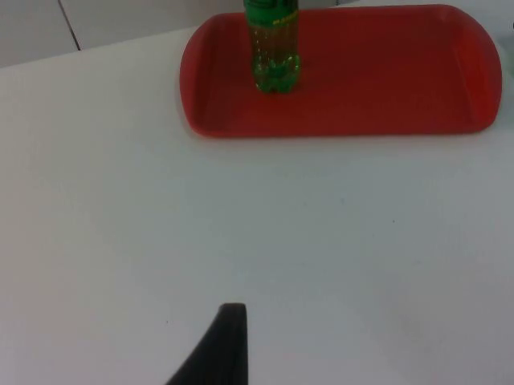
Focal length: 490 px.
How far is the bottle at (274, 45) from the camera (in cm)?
57.5
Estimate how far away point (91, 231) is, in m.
0.50
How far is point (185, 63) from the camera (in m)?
0.62
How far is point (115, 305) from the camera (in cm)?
44.7
